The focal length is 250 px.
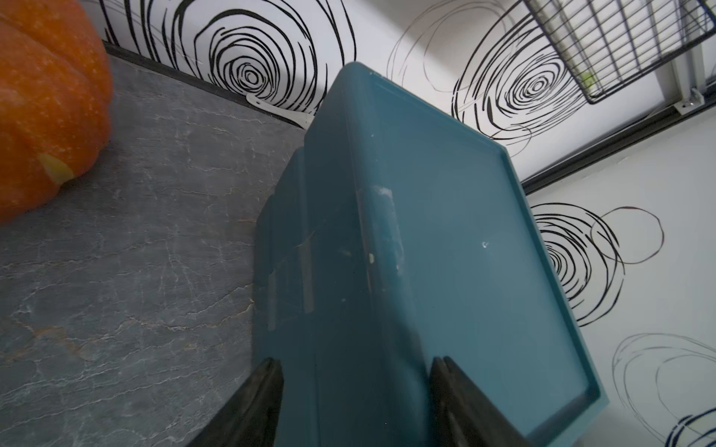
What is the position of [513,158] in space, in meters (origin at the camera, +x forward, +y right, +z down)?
(0.643, 0.406, -0.165)

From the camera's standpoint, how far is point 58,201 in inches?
8.70

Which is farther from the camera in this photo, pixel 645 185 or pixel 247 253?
pixel 645 185

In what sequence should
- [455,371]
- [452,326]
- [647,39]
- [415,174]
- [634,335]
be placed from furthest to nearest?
[634,335]
[647,39]
[415,174]
[452,326]
[455,371]

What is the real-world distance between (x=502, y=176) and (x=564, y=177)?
0.638m

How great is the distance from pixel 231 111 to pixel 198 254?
200 mm

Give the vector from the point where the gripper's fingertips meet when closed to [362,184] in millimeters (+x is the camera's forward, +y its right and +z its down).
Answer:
(28, 3, -70)

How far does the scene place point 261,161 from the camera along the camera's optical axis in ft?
1.153

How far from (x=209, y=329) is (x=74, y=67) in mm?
220

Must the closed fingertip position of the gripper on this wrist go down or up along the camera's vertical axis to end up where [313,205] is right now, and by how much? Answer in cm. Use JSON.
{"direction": "up", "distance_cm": 6.4}

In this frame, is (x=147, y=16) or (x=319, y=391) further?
(x=147, y=16)

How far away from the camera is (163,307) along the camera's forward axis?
0.235 m

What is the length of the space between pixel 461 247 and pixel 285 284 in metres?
0.132

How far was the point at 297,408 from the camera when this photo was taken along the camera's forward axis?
0.503ft

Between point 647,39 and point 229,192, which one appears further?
point 229,192

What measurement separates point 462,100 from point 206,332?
52.7cm

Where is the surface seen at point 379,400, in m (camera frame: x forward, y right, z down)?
(0.094, 0.009, 0.061)

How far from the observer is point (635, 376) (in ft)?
1.741

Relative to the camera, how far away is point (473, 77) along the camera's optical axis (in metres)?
0.435

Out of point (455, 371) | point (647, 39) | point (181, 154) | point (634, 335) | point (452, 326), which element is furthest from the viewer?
point (634, 335)

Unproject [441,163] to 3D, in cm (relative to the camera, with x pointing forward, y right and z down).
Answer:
(17.1, 5.9, -4.0)

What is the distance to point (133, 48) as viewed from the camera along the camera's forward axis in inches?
12.78

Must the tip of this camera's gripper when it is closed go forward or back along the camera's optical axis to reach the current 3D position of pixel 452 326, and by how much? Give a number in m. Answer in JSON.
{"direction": "forward", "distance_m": 0.024}

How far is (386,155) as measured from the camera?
13.8 cm

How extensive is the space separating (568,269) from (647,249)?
147 millimetres

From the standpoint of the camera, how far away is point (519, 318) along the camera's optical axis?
15.7 centimetres

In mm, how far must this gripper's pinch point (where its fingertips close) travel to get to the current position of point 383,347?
13
